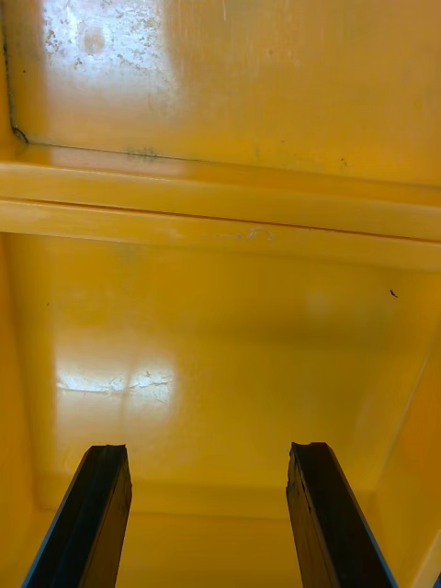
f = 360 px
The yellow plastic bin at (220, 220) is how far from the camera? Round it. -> 6 inches
